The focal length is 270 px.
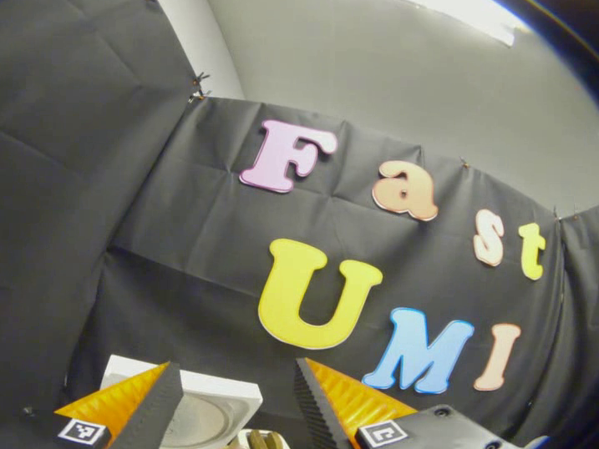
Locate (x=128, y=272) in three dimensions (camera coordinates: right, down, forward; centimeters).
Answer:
(-55.3, 17.3, 72.7)

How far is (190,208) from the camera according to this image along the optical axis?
85.5cm

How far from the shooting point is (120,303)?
2.239 ft

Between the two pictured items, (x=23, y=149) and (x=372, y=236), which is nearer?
(x=23, y=149)

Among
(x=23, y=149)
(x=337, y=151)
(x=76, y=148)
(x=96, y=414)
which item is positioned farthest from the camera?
(x=337, y=151)

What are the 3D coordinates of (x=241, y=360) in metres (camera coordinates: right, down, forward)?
(-0.151, 0.450, 0.669)

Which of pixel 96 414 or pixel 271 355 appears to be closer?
pixel 96 414

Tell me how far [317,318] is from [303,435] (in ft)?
1.49

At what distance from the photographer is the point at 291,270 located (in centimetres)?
78.6

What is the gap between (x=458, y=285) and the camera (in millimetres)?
755

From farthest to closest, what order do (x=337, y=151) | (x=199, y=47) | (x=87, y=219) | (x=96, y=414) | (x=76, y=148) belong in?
(x=199, y=47), (x=337, y=151), (x=87, y=219), (x=76, y=148), (x=96, y=414)

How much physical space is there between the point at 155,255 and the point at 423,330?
0.90 meters

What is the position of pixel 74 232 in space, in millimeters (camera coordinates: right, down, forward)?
(-659, 11, 587)

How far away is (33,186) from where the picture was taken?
0.41 meters

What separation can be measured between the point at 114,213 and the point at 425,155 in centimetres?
120.1

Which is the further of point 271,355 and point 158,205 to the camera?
point 158,205

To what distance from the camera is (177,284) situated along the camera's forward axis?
0.74m

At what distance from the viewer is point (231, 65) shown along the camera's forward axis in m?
1.99

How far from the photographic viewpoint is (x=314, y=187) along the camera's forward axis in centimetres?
92.5

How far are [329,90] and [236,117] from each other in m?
1.53

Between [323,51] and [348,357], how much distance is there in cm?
233.5

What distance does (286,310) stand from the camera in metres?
0.74

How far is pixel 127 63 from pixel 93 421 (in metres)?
1.02
